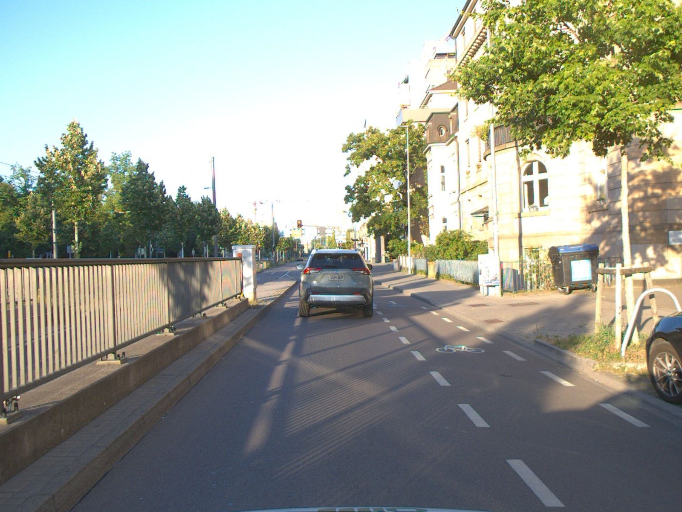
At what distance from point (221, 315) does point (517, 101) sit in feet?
22.3

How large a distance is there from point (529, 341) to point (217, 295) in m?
6.01

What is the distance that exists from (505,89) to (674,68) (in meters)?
2.34

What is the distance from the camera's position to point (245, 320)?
15.3 meters

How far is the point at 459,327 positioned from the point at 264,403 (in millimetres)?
8545

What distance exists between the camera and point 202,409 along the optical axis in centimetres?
702

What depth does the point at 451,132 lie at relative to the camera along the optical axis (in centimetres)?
5252

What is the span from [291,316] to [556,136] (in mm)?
10015

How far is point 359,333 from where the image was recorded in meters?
14.2

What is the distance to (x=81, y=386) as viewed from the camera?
5832 millimetres

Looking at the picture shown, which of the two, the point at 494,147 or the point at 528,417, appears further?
the point at 494,147

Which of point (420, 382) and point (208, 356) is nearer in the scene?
point (420, 382)

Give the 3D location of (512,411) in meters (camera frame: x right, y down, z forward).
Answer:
(1.75, 1.51, 7.04)

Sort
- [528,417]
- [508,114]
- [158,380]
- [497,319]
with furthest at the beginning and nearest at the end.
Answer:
[497,319], [508,114], [158,380], [528,417]

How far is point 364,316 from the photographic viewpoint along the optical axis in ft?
53.7

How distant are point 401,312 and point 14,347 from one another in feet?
49.7

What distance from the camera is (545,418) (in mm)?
6734

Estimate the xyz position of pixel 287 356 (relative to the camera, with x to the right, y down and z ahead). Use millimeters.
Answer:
(-849, 1509, 10819)

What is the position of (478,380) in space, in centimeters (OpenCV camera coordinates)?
(175, 151, 880)

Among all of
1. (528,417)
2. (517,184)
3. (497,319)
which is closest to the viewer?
(528,417)

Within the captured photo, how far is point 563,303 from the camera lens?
1865 centimetres

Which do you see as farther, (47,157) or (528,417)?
(47,157)

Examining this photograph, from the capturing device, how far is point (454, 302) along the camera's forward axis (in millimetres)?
22192
